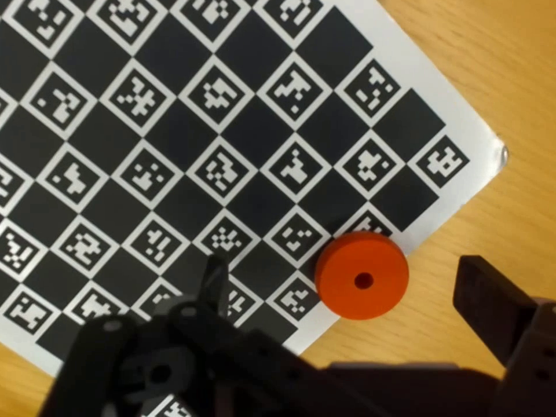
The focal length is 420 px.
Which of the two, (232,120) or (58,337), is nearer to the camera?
(232,120)

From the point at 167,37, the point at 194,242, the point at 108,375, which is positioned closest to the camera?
the point at 108,375

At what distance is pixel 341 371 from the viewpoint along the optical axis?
0.311ft

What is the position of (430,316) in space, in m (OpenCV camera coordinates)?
(0.072, 0.051, 0.204)

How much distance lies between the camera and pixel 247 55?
150 millimetres

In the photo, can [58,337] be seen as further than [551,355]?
Yes

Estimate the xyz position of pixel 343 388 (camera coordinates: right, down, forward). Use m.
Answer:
(0.012, 0.033, 0.079)

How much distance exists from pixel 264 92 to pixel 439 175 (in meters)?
0.07

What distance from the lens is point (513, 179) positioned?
192mm

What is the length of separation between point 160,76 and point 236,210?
57mm

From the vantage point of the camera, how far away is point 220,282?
0.13 meters

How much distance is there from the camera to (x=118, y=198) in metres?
0.16

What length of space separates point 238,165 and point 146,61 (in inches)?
1.93

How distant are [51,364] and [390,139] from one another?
6.72 inches

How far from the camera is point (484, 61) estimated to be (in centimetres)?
17.7

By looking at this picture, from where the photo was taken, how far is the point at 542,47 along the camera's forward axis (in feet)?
0.58

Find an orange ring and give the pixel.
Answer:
(362, 276)

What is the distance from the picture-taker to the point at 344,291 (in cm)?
16.8
